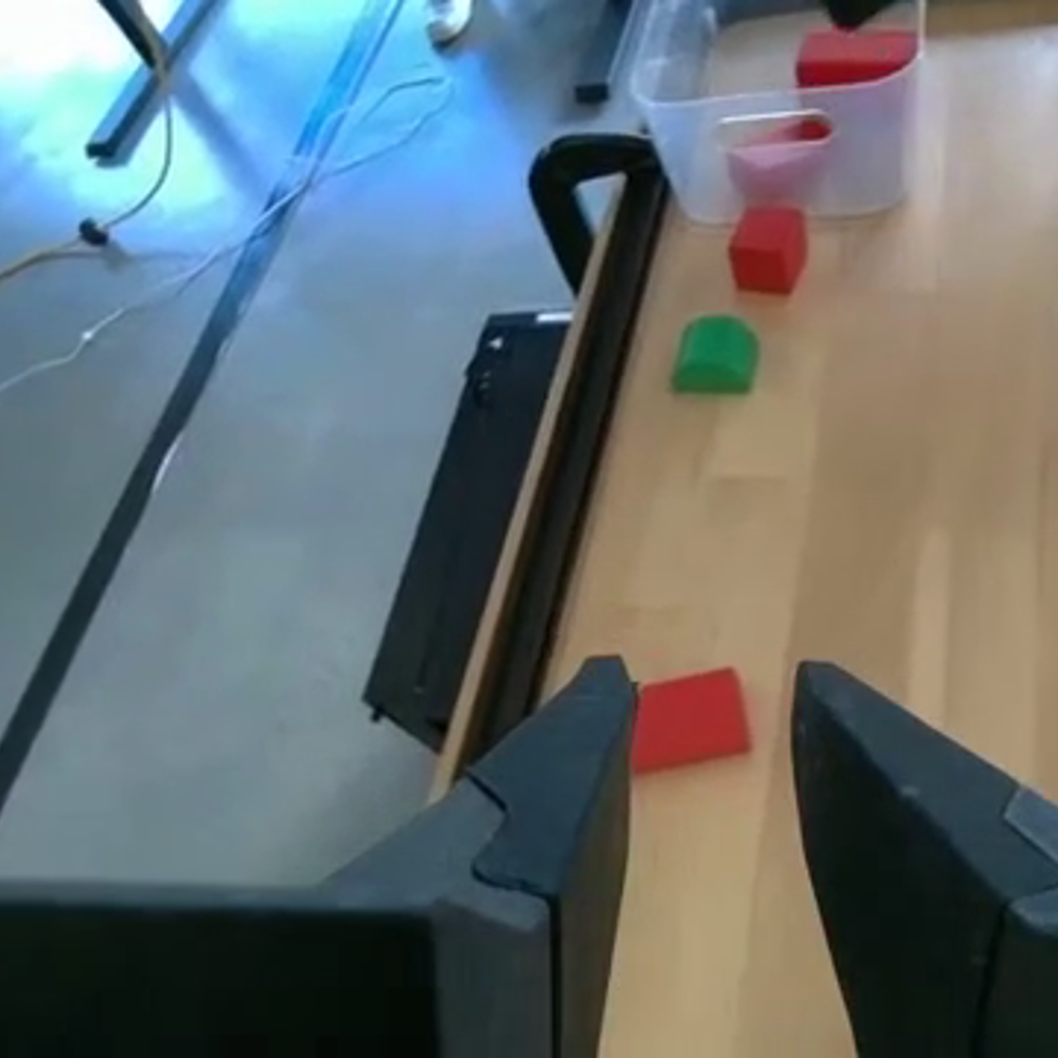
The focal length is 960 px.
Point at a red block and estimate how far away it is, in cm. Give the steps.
Location: (689, 724)
Edges: (677, 681), (694, 761)
Apparent size = √((694 − 677)² + (761 − 681)²) = 82 px
Actual size ≈ 3.1 cm
Depth = focal length × actual size ÷ apparent size = 960 × 3.1 ÷ 82 = 36.3 cm
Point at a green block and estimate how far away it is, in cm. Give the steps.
Location: (715, 368)
Edges: (715, 315), (715, 392)
Apparent size = 392 − 315 = 77 px
Actual size ≈ 3.7 cm
Depth = focal length × actual size ÷ apparent size = 960 × 3.7 ÷ 77 = 46.1 cm
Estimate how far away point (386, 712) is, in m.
0.839
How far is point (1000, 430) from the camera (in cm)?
41.0
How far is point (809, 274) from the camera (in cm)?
48.4
